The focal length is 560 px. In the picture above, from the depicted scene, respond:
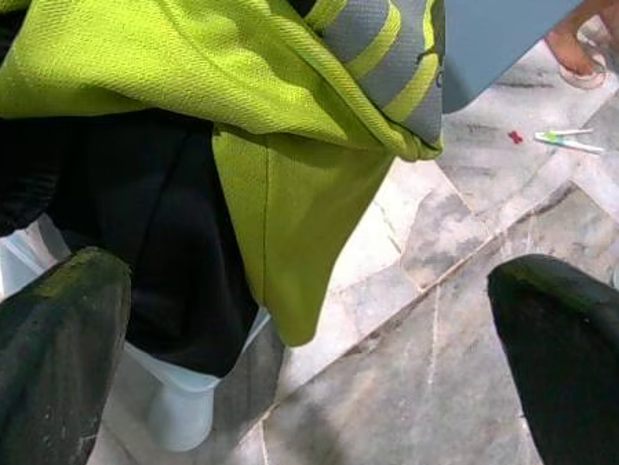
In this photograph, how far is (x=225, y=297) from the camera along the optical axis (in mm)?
271

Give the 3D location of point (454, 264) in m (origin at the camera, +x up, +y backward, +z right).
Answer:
(-0.056, -0.962, 0.248)

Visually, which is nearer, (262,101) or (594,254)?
(262,101)

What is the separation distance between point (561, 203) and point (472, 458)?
0.52m

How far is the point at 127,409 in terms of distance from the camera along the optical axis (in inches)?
29.01

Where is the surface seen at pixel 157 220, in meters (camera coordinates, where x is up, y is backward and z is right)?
(0.005, -0.238, -0.067)

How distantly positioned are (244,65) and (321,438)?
0.69 meters

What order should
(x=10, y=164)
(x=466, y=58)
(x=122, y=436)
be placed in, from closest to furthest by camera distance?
1. (x=10, y=164)
2. (x=466, y=58)
3. (x=122, y=436)

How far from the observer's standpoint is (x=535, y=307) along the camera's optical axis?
0.09 metres

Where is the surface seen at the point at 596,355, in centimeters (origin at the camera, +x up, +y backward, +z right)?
(-1.6, -7.3, 3.7)

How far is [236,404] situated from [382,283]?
309mm

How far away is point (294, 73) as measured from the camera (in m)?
0.23

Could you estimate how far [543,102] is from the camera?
117.0 cm

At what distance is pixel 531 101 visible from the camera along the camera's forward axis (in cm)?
116.2

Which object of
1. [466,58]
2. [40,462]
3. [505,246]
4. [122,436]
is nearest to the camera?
[40,462]

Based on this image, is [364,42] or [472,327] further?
[472,327]

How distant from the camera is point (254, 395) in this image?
79.1cm

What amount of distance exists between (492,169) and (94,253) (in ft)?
3.46

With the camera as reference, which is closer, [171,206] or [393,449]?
[171,206]

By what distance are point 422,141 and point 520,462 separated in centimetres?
76.2

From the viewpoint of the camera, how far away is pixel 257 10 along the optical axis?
0.21 metres

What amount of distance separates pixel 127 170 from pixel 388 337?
0.71 metres

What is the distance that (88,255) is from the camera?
0.09 metres
